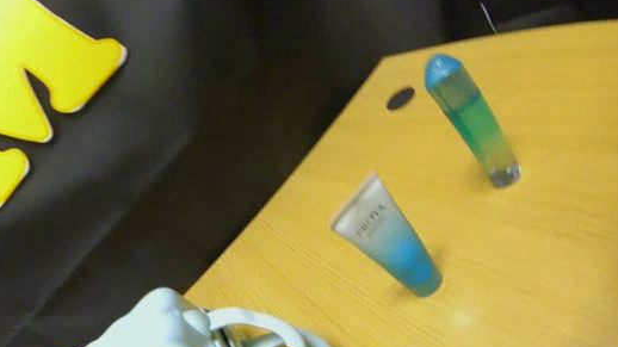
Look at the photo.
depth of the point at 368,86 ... 70 centimeters.
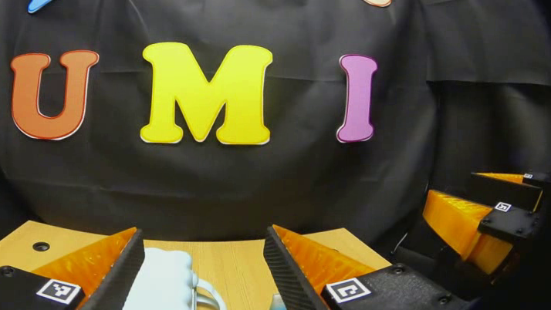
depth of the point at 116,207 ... 56 centimeters.
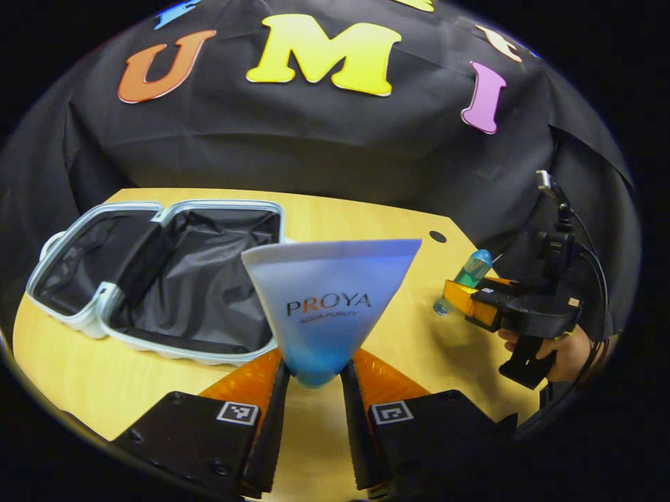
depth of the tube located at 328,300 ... 7 centimeters.
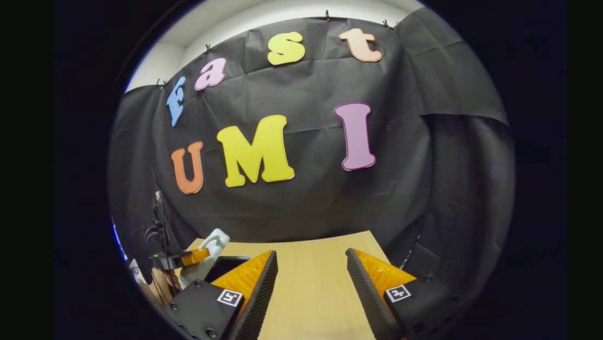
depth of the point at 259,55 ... 65 centimeters.
